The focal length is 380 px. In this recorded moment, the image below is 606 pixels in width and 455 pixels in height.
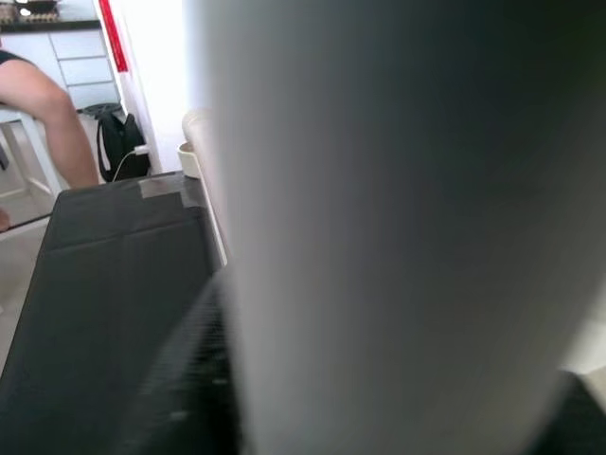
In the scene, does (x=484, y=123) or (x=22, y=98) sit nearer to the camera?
(x=484, y=123)

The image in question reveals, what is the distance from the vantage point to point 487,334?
5.9cm

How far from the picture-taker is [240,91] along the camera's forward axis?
64 millimetres

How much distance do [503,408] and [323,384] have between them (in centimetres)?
3.4

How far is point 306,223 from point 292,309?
15mm

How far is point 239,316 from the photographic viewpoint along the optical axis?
0.234 ft

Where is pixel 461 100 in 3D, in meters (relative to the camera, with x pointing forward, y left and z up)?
(0.053, -0.022, 0.017)

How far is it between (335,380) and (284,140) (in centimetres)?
4.6

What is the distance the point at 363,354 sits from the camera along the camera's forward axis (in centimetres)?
6.3

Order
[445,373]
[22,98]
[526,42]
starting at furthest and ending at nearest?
[22,98] → [445,373] → [526,42]

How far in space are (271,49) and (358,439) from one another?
0.240 feet

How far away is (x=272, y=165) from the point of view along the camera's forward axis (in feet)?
0.22

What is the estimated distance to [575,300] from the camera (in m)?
0.06

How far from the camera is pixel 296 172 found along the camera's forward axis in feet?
0.21

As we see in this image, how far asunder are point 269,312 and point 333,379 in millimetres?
19

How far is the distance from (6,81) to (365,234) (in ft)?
4.16

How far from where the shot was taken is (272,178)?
6.7 centimetres

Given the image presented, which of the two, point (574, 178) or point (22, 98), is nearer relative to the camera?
point (574, 178)

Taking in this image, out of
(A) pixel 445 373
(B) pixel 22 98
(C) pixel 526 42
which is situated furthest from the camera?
(B) pixel 22 98

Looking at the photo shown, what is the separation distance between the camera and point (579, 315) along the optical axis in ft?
0.22

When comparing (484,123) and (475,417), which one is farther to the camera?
(475,417)

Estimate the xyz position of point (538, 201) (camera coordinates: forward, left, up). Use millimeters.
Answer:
(57, -35, 3)

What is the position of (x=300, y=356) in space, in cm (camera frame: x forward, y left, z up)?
(7.1, 0.1, -2.5)
